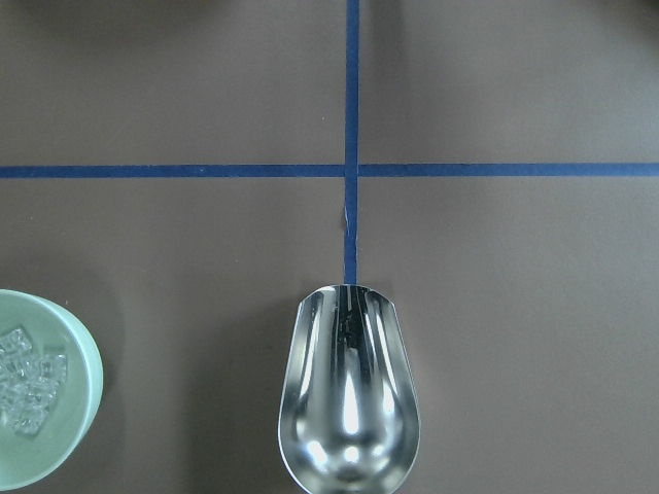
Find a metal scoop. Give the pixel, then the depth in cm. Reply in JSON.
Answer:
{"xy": [351, 408], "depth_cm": 34.1}

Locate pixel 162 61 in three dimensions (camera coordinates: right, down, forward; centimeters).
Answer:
(-13.6, -14.9, 38.4)

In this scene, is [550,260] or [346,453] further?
[550,260]

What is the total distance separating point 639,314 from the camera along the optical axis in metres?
0.360

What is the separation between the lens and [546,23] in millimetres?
371

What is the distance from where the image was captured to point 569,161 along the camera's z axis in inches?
14.45

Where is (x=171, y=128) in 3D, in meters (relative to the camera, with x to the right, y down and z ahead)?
(-0.128, -0.094, 0.382)

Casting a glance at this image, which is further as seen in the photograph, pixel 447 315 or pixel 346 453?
pixel 447 315

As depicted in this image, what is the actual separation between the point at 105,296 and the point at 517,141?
13.65 inches

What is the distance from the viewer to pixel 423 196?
1.218 ft

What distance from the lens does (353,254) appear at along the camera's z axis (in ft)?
1.220

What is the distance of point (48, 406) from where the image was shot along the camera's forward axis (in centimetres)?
37.2

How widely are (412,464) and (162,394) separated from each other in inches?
7.78

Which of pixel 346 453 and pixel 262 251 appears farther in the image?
pixel 262 251

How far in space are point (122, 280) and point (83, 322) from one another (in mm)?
46

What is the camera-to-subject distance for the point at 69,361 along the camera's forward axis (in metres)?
0.375

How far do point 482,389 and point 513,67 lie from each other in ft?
0.823

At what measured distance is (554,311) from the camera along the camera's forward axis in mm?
364
